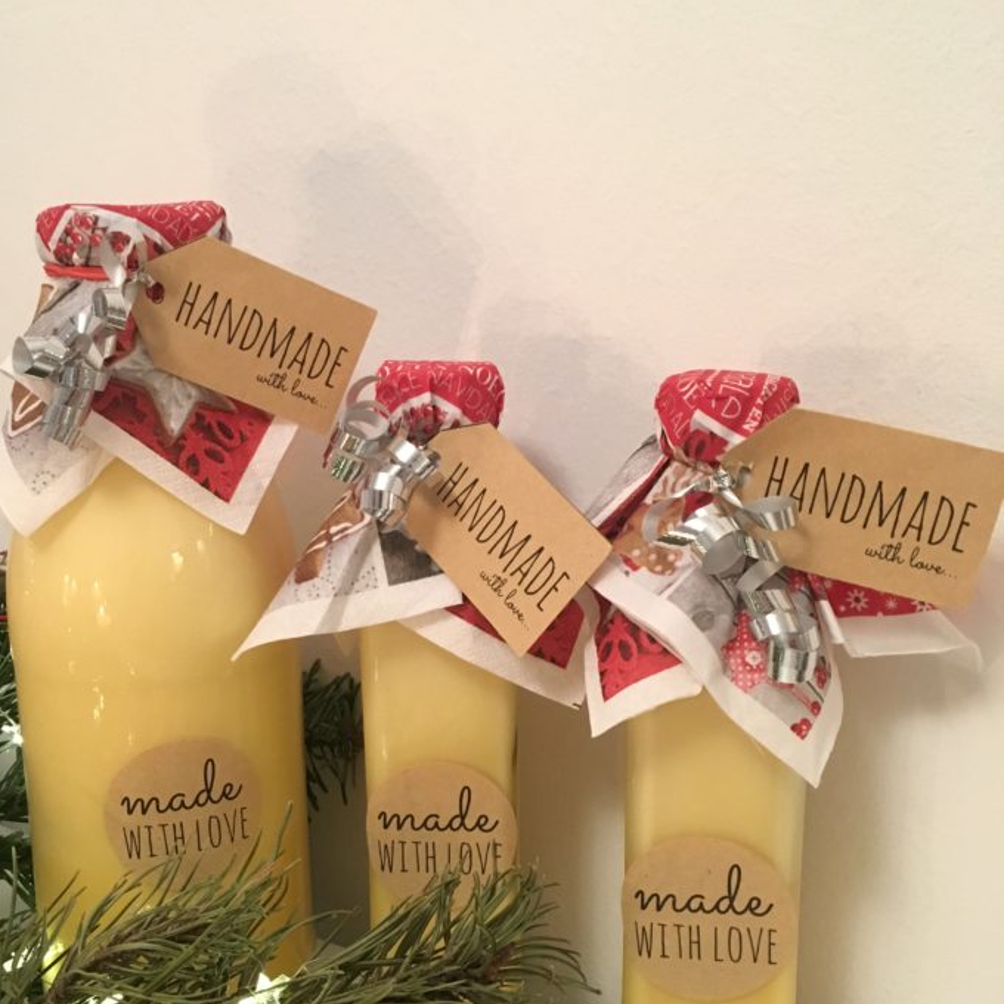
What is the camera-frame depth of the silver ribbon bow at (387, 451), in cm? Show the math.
Opposite edges: (353, 385), (429, 481)
Real span across the line of sight ≈ 3.3 cm
Apparent span = √((429 - 353)² + (481 - 385)²) = 122 px
Focal length ≈ 1270 px
Depth = focal length × real span / apparent span = 1270 × 3.3 / 122 = 34.4 cm
